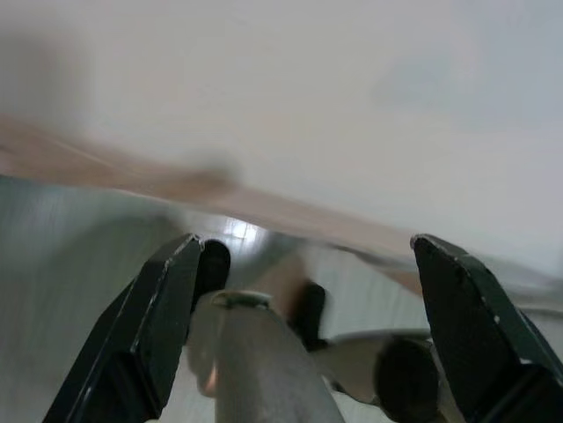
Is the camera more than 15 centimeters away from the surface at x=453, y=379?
no
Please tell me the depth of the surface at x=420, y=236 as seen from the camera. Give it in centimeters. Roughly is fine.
~11 centimeters
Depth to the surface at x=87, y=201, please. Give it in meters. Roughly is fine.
~0.67 meters
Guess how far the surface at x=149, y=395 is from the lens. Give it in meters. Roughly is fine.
~0.07 meters
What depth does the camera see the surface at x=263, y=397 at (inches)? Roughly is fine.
~9 inches
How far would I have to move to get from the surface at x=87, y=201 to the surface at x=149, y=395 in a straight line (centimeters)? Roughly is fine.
~69 centimeters
